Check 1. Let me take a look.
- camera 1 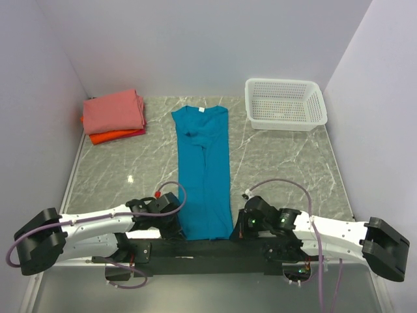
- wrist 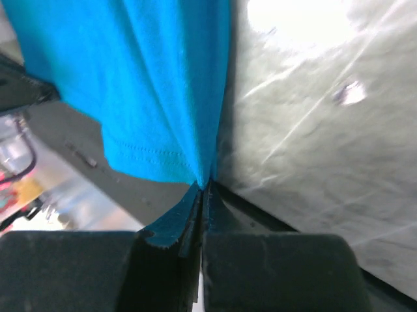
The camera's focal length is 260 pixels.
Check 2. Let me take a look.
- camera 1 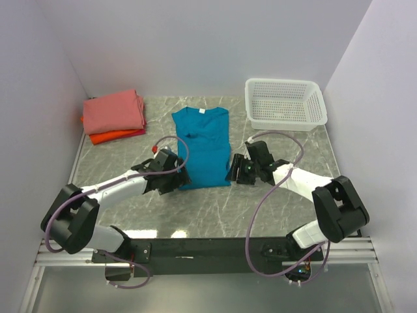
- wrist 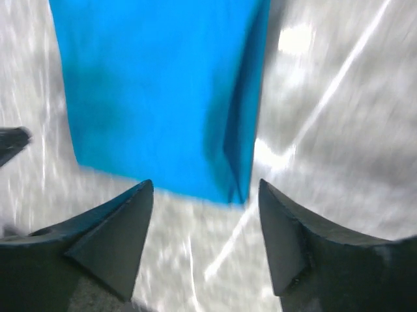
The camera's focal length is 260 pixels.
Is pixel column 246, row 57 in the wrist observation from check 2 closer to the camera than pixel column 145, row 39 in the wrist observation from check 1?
No.
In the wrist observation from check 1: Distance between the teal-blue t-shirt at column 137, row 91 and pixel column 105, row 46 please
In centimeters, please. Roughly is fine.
4
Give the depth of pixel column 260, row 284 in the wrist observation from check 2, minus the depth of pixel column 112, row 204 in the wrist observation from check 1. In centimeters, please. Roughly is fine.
-6
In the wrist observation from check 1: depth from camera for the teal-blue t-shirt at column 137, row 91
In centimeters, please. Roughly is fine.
13
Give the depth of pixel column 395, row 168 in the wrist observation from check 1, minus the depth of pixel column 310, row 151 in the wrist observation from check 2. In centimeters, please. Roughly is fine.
-10
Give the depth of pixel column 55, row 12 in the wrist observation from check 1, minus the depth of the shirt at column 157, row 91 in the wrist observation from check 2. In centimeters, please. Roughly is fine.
-6
